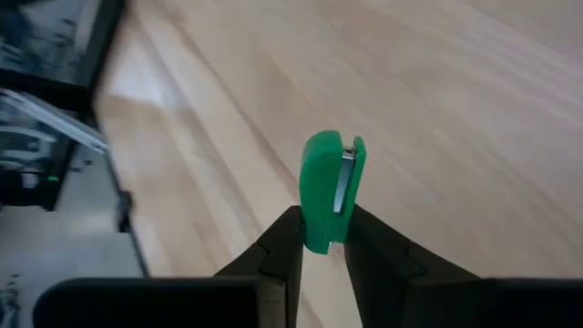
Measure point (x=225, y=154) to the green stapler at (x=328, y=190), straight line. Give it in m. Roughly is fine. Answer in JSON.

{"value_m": 0.19}

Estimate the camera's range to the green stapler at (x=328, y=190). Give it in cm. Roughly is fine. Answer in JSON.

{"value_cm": 9}

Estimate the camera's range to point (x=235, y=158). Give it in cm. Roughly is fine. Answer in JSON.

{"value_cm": 26}

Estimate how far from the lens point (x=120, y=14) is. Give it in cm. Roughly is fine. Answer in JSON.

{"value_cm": 43}

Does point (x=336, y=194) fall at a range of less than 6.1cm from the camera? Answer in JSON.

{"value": false}

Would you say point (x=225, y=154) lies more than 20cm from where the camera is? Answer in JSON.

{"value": true}

